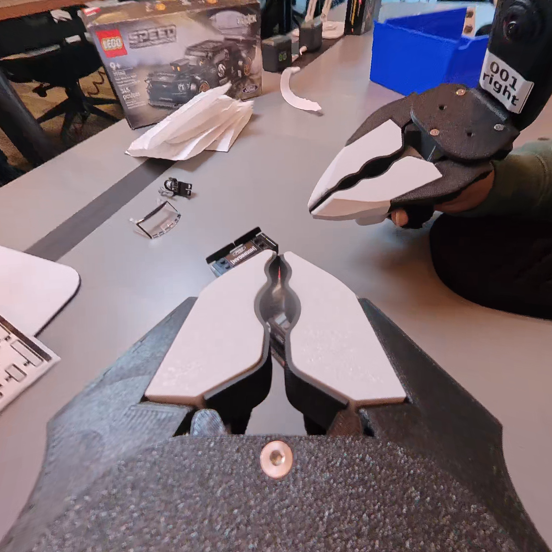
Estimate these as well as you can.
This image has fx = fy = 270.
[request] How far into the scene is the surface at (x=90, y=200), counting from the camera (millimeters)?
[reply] Approx. 362 millimeters
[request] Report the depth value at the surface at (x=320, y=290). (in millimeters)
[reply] Approx. 98 millimeters
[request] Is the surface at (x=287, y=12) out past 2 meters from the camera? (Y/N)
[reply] Y
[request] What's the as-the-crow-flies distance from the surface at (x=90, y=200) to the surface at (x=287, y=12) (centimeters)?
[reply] Approx. 419.8 centimeters
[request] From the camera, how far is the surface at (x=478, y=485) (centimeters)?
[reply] Approx. 4.9 centimeters
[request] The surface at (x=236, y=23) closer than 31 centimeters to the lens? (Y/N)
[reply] N
